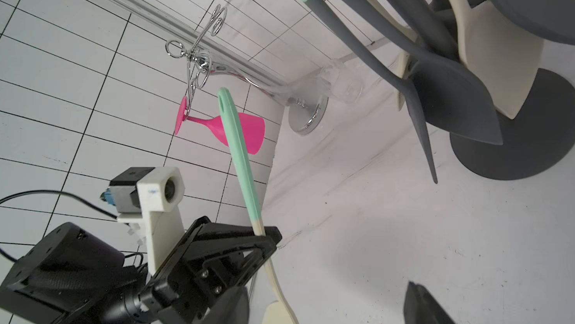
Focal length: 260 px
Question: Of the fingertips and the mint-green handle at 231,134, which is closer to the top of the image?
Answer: the mint-green handle at 231,134

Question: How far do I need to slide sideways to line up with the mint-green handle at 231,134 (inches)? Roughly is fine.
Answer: left 3

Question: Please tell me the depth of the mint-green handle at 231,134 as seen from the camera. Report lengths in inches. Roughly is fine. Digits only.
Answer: 9

